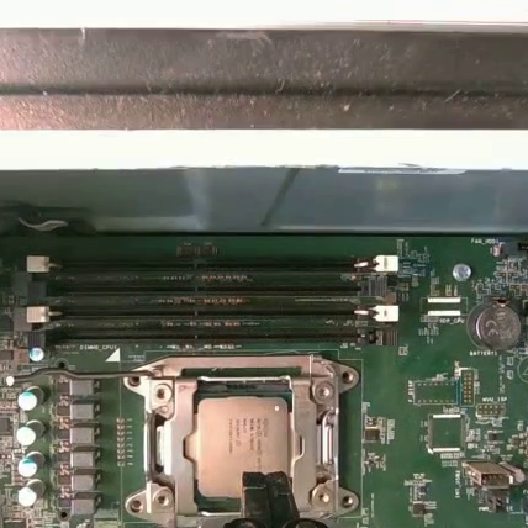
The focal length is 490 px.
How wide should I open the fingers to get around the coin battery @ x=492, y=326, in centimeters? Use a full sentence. The coin battery @ x=492, y=326 has a width of 2.3 centimeters.
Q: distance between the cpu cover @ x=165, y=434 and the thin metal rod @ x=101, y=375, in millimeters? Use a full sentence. The thin metal rod @ x=101, y=375 lies at a distance from the cpu cover @ x=165, y=434 of about 39 millimeters.
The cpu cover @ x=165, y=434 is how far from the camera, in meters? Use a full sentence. The z-distance from the camera to the cpu cover @ x=165, y=434 is 0.208 meters.
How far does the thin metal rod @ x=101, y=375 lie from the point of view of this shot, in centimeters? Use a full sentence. The camera is separated from the thin metal rod @ x=101, y=375 by 19.4 centimeters.
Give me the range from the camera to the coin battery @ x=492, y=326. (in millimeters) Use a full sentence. The coin battery @ x=492, y=326 sits 214 millimeters from the camera.
